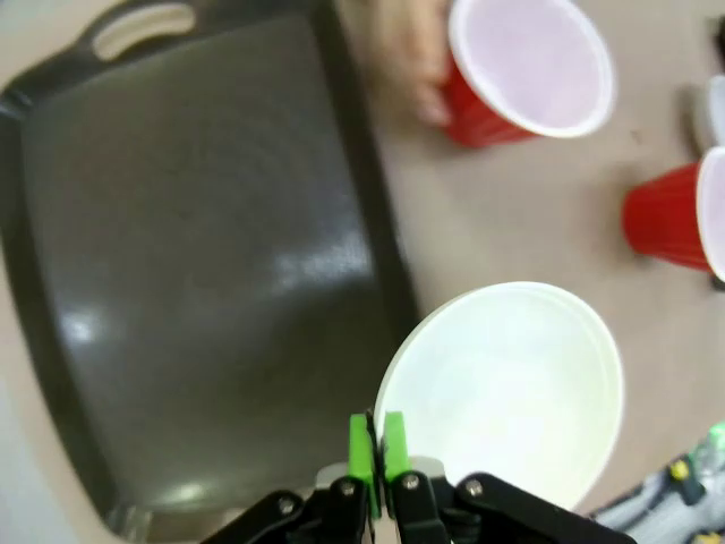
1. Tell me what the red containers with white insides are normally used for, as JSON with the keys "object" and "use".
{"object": "red cup", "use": "holding drinks"}
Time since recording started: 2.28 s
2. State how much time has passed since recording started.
2.28 s
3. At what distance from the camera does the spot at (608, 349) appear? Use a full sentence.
The distance between the lens and the spot at (608, 349) is 14.3cm.
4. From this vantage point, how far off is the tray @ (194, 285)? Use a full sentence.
The tray @ (194, 285) sits 25.3cm from the camera.
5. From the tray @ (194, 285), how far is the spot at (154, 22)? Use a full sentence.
The actual distance between the tray @ (194, 285) and the spot at (154, 22) is close to 19.6cm.
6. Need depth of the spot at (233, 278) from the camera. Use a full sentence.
Looking through the camera, the spot at (233, 278) is about 26.0cm away.
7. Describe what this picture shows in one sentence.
A gripper with green tips is at a white bowl beside a large dark tray, with red cups and a blurry hand nearby on a beige surface.
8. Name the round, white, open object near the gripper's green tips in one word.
Bowl
